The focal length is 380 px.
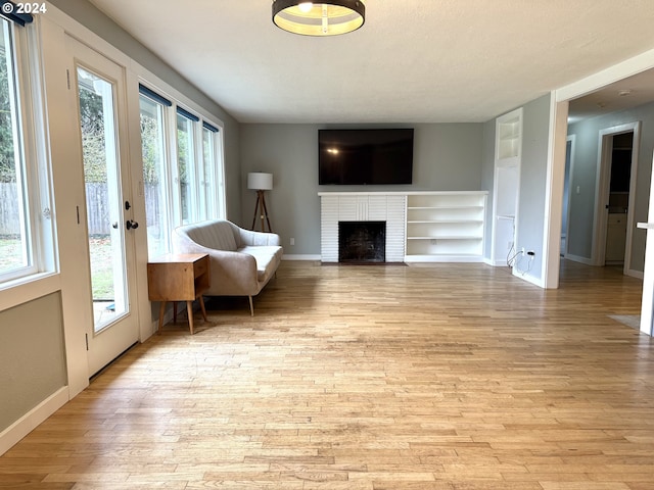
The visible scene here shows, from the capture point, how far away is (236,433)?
183 centimetres

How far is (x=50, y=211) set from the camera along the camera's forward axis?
203 centimetres

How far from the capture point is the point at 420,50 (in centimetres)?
323

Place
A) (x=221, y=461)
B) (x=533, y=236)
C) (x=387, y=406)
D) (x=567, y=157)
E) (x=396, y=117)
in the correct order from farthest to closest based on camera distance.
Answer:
(x=567, y=157)
(x=396, y=117)
(x=533, y=236)
(x=387, y=406)
(x=221, y=461)

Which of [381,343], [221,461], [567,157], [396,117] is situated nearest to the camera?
[221,461]

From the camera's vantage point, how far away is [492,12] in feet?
8.33

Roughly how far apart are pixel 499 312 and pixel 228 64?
3568 mm

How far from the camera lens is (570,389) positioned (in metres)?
2.26

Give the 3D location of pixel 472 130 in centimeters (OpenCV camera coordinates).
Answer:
(260, -205, 674)

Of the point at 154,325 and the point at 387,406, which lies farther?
the point at 154,325

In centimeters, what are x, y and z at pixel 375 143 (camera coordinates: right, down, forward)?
(84, -177, 657)

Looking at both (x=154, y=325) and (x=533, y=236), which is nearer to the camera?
(x=154, y=325)

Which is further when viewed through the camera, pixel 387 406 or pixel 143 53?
pixel 143 53

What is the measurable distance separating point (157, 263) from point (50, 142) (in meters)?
1.31

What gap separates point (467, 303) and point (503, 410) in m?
2.15

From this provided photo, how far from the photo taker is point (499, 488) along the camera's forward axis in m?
1.48

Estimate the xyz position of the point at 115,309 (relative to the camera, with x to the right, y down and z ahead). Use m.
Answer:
(-1.55, 0.48, 2.77)

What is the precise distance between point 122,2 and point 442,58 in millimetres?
2574

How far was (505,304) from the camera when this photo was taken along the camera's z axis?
4.05m

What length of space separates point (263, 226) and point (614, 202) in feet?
19.9

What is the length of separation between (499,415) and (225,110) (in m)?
5.25

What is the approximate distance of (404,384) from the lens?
91.5 inches

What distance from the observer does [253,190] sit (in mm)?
6852
